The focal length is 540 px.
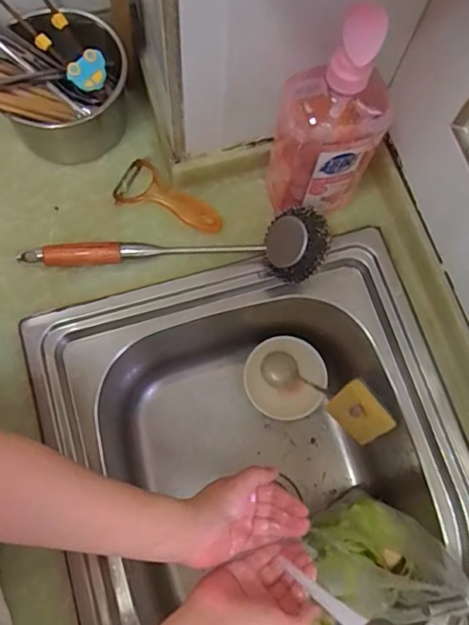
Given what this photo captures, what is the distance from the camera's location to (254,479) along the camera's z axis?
0.490m

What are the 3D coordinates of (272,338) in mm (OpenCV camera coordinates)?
(54, 36, 753)

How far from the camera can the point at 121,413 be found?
70.1 centimetres

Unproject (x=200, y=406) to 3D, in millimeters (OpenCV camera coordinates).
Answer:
(-50, 136, 780)

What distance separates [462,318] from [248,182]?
0.968 ft

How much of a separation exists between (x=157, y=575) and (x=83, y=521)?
331mm

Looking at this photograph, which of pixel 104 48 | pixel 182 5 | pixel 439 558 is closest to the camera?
pixel 182 5

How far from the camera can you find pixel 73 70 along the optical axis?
0.591m

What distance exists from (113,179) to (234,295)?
0.672ft

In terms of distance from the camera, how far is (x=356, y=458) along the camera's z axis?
78.4 cm

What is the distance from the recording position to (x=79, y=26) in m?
0.600

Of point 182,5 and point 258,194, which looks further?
point 258,194

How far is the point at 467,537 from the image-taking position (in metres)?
0.562

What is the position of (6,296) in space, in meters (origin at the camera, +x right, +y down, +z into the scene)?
(-0.255, -0.018, 0.599)

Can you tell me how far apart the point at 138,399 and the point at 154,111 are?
0.383 metres

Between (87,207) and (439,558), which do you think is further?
(87,207)

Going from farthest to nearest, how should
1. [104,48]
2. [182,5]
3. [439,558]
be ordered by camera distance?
[104,48] → [439,558] → [182,5]

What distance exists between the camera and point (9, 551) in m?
0.518

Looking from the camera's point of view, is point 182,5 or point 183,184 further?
point 183,184

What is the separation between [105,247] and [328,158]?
25.8 centimetres

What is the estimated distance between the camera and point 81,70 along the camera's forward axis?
0.599 meters

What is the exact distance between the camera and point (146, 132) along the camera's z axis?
67.4cm

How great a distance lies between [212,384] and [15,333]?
11.56 inches
